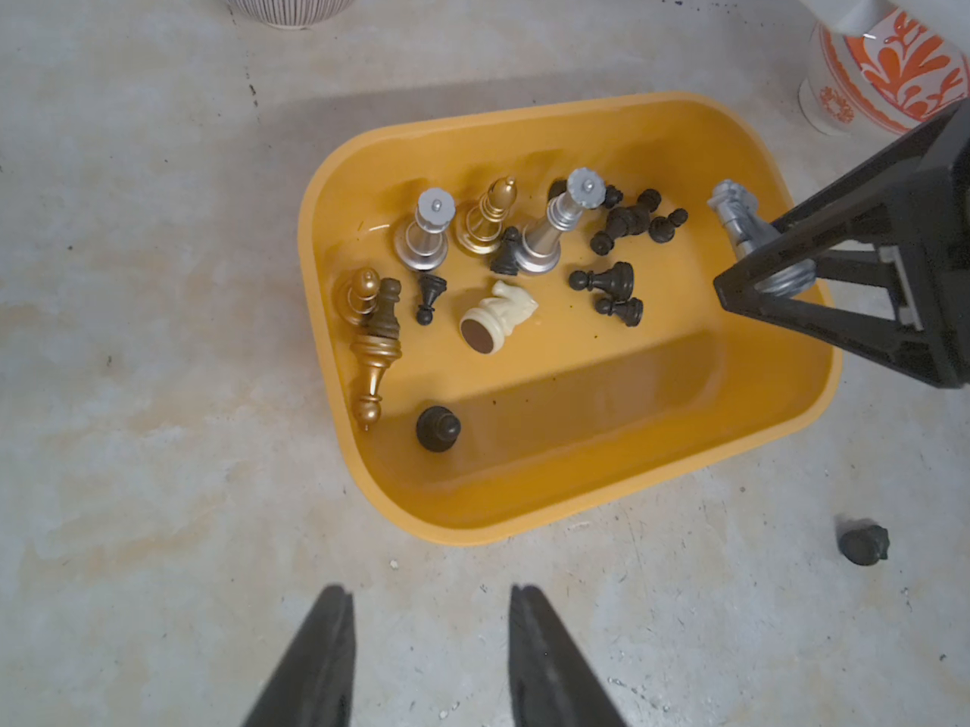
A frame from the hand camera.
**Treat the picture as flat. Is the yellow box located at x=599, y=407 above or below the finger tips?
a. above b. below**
a

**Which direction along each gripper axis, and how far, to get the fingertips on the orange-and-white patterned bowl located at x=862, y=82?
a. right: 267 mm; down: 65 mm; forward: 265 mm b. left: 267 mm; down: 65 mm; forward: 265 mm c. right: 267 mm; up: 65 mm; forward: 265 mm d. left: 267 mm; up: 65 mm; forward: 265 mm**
c

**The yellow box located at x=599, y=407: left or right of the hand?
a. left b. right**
b

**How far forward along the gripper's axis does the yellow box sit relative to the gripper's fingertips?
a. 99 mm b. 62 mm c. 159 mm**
c

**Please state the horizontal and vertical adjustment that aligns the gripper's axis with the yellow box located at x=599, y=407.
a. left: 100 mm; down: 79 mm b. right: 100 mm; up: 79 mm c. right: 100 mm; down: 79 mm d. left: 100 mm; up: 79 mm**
c

